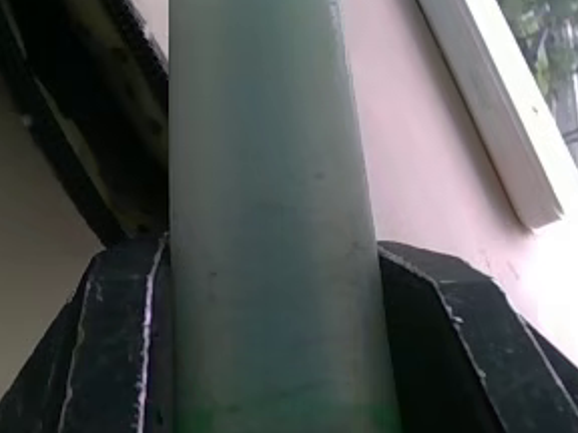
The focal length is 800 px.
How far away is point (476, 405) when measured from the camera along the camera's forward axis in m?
0.07

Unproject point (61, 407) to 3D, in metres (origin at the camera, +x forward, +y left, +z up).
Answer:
(0.062, 0.018, -0.015)

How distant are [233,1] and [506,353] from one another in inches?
2.31

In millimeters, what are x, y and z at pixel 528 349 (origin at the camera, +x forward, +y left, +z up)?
(70, -20, -11)

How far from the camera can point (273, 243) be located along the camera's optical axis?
0.09 m

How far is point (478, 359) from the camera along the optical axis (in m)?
0.07

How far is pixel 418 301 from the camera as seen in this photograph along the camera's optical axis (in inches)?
3.14

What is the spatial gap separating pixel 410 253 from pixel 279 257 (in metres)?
0.01

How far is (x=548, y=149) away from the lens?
1.522ft

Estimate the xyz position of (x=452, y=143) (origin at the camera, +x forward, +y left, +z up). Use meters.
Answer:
(0.425, -0.085, 0.039)

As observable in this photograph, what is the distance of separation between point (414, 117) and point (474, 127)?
0.08 m

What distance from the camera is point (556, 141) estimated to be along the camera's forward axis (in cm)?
48.9

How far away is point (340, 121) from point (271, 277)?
0.02 metres

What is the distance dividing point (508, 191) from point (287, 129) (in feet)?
1.25

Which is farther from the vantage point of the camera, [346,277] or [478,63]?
[478,63]

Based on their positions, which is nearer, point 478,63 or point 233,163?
point 233,163

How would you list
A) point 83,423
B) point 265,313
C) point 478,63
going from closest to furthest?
point 83,423, point 265,313, point 478,63

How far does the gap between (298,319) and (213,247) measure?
0.040 feet

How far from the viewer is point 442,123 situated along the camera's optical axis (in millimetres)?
427

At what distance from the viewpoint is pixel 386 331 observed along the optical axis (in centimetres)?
8.5

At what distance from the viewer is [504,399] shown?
0.07m

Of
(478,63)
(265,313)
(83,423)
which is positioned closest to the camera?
(83,423)
